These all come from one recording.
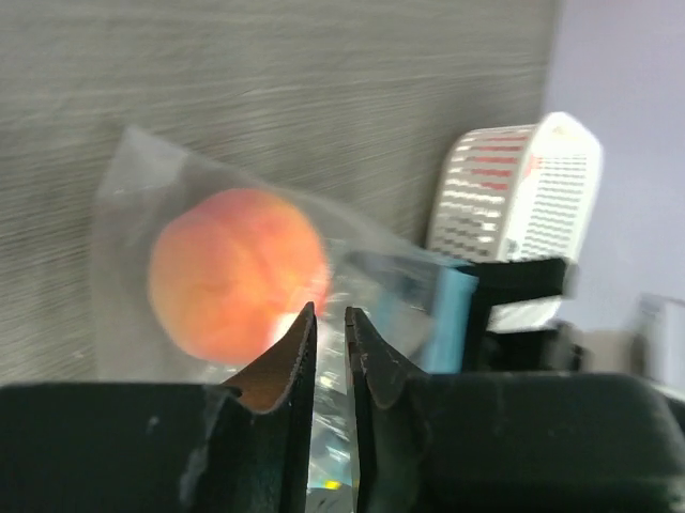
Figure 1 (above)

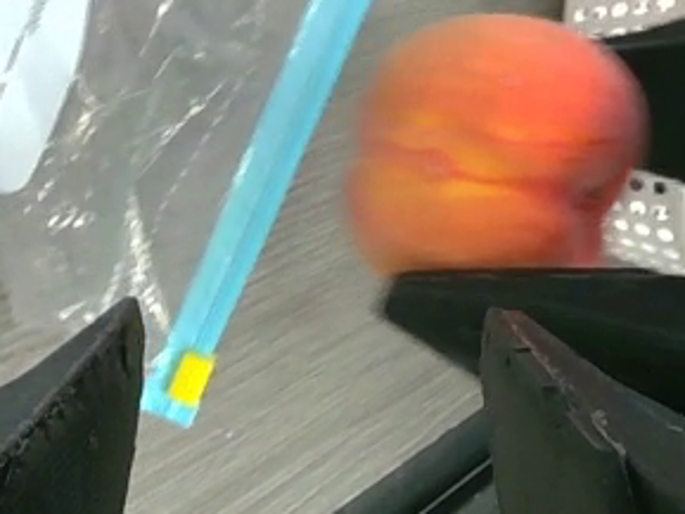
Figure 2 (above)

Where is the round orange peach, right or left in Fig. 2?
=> right
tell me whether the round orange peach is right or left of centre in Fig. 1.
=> left
